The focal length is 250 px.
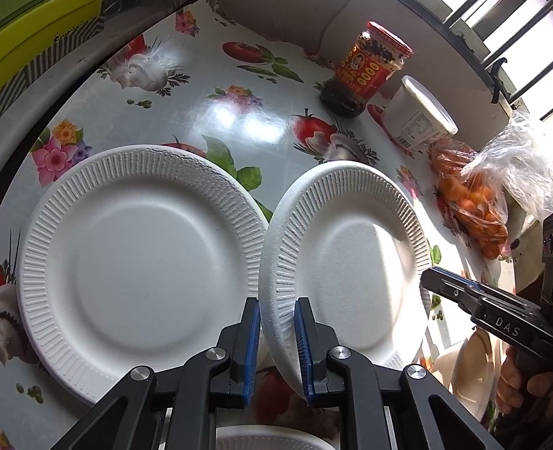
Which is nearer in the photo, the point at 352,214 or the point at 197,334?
the point at 197,334

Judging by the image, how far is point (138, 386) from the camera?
57 mm

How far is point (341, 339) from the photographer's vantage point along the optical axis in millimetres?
145

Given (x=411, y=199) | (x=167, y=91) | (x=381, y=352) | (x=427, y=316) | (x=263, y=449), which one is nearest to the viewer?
(x=263, y=449)

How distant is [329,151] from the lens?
259mm

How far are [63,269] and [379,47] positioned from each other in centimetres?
35.4

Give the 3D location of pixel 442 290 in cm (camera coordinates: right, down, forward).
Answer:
(13.9, 5.2, 16.8)

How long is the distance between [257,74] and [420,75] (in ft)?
1.272

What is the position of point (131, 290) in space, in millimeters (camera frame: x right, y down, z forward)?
(-90, 39, 131)

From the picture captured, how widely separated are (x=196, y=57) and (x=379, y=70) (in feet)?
0.735

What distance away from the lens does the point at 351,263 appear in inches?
6.67

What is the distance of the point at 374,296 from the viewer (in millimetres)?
173

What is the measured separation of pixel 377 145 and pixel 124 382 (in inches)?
14.06

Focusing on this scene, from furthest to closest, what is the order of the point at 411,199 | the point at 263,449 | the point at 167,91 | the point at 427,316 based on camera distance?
1. the point at 411,199
2. the point at 167,91
3. the point at 427,316
4. the point at 263,449

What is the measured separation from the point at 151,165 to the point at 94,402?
156 millimetres

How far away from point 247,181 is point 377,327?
0.153 m

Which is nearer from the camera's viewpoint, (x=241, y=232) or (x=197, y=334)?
(x=197, y=334)

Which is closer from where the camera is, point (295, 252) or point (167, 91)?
point (295, 252)

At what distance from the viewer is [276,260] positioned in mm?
123

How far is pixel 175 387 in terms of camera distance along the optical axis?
6.4cm

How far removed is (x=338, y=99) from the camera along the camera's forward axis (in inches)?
11.39

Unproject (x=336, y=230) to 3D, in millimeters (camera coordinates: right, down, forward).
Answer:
(41, 4, 167)

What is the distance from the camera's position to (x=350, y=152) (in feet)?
0.902
